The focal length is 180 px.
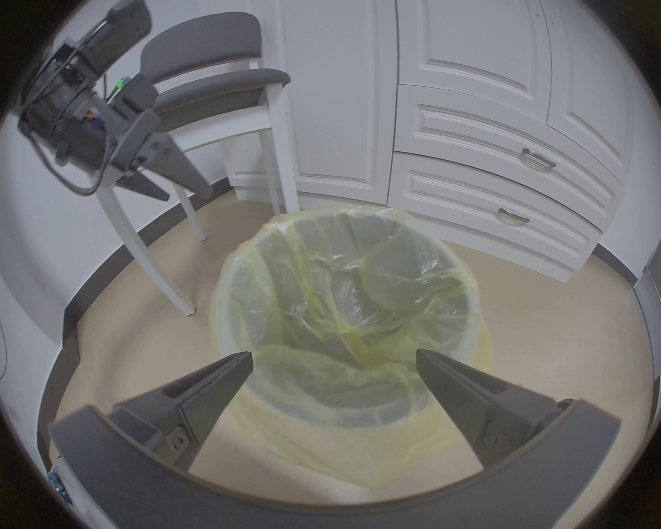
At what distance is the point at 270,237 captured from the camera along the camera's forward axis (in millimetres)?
199

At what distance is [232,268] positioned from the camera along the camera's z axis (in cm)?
15.9

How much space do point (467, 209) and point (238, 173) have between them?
3.147 feet

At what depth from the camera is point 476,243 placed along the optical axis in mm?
499

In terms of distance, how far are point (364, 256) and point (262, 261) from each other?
0.452 ft

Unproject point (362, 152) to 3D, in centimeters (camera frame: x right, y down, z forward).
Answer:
(9.8, -33.9, 48.4)

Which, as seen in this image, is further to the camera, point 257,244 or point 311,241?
point 311,241

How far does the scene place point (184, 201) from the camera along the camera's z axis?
0.51 meters

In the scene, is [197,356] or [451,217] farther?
[451,217]

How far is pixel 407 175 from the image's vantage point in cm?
47.2

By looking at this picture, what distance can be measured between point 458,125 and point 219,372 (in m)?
0.59

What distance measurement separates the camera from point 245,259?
0.17 m

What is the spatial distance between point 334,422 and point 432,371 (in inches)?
2.26

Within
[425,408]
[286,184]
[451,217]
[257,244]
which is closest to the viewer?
[425,408]

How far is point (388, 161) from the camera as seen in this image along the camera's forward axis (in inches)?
18.49

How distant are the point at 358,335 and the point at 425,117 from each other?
0.53m

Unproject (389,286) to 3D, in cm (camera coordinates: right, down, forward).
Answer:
(7.9, 2.9, 23.3)

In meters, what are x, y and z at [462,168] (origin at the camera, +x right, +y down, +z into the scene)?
(0.359, -0.260, 0.381)

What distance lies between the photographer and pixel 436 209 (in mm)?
495

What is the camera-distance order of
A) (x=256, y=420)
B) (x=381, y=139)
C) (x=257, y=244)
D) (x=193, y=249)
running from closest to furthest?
(x=256, y=420) → (x=257, y=244) → (x=381, y=139) → (x=193, y=249)

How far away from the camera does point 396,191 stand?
1.707ft

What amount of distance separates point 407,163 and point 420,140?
75mm

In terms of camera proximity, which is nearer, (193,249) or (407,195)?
(407,195)
